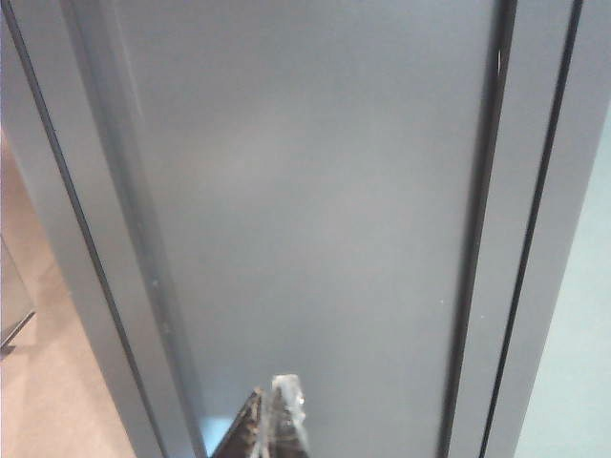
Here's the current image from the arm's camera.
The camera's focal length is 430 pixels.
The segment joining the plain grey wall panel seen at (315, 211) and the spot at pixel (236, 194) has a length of 1.9 inches.
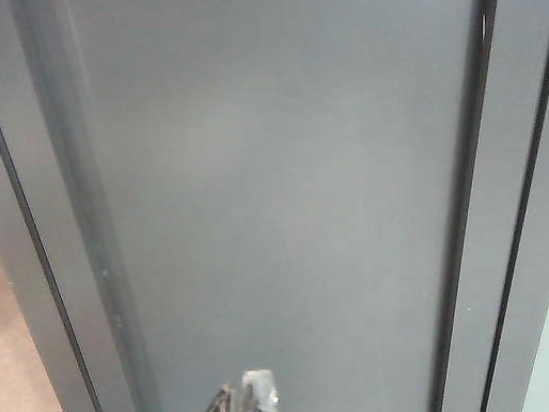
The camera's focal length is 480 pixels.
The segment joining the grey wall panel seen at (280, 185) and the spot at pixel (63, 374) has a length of 7.3 inches.
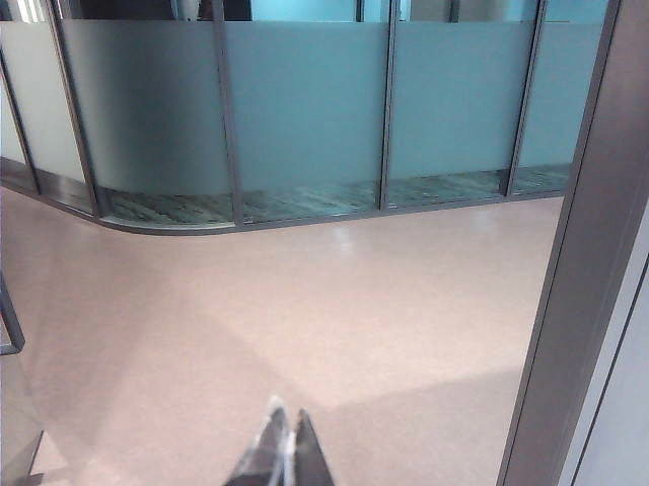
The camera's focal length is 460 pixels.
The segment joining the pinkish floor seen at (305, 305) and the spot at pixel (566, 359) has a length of 64.1 inches.
